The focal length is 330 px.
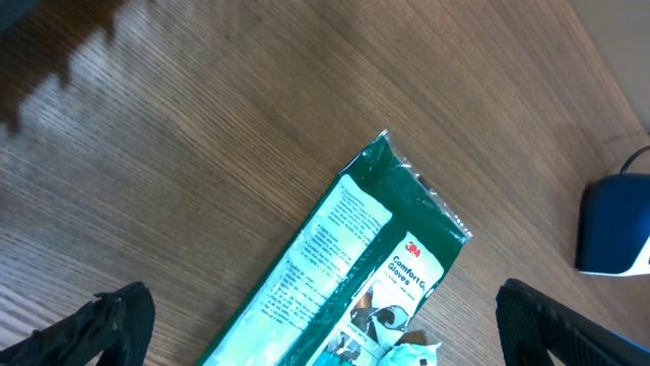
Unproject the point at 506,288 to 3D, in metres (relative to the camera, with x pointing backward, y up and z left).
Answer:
(-0.090, -0.029, -0.049)

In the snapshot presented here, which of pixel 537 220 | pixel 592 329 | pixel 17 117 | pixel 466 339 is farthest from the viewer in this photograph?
pixel 537 220

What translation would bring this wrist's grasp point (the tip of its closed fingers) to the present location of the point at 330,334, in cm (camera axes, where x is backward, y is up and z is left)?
(-15.1, -7.9, -0.5)

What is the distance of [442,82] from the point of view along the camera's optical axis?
0.980 feet

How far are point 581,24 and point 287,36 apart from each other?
0.37 meters

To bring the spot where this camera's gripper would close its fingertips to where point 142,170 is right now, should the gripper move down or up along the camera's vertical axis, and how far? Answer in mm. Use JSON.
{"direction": "up", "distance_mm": 42}

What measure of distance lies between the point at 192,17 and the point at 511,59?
30.4 cm

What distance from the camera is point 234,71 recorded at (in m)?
0.22

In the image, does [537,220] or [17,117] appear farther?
[537,220]

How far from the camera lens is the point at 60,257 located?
187 millimetres

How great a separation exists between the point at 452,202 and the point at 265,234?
177 millimetres

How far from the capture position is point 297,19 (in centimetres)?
24.1

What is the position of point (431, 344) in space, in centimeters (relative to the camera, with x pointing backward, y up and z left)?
(-30.1, -14.7, -9.7)

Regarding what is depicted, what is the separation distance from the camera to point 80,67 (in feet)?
0.62

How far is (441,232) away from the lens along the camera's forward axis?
28.4 centimetres

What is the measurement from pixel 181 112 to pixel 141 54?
0.133ft

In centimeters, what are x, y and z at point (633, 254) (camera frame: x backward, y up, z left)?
(-33.1, -7.2, -31.2)

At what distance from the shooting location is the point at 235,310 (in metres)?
0.23

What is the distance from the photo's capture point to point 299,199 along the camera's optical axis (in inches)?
9.66

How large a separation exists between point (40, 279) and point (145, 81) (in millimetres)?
128

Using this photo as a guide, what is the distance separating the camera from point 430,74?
29.3cm

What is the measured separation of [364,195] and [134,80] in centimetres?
17.2

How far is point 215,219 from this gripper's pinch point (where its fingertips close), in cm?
14.6

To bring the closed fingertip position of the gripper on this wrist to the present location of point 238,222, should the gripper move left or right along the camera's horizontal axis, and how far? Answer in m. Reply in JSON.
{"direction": "left", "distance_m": 0.059}

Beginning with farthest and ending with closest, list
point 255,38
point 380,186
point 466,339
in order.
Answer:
1. point 466,339
2. point 380,186
3. point 255,38

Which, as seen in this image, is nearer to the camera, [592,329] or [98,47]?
[592,329]
